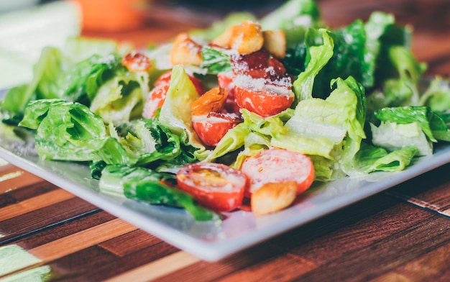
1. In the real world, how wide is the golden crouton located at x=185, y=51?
Roughly 1.9 cm.
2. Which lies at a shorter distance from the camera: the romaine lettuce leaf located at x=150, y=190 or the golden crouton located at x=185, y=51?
The romaine lettuce leaf.
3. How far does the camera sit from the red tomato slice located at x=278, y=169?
Roughly 41.5 cm.
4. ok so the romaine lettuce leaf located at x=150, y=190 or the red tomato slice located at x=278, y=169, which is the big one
The romaine lettuce leaf.
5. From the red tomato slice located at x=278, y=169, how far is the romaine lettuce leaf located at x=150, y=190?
Roughly 6.6 cm.
